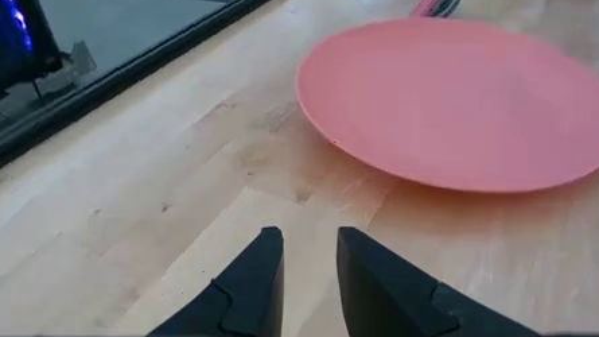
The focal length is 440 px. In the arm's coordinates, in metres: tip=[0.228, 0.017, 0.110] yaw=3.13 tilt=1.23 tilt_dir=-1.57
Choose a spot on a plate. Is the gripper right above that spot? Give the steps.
Plate: at (458, 103)
Going straight down, the gripper lands: below the picture
Error right in the picture ≈ 0.146 m
Error up in the picture ≈ 0.262 m
Picture right, in the arm's axes = (cos(yaw), sin(yaw)) = (cos(3.13), sin(3.13)) = (-1.000, 0.012)
Picture up, in the arm's axes = (-sin(yaw), cos(yaw)) = (-0.012, -1.000)
Move = error right × picture right + error up × picture up = 0.146 × (-1.000, 0.012) + 0.262 × (-0.012, -1.000) = (-0.149, -0.260) m
Goal = tip + move = (0.228, 0.017) + (-0.149, -0.260) = (0.079, -0.243) m
Length of the move = √((-0.149)² + (-0.260)²) = 0.300 m
Lined up (within 0.02 m)? 0.300 ≥ 0.02, so no
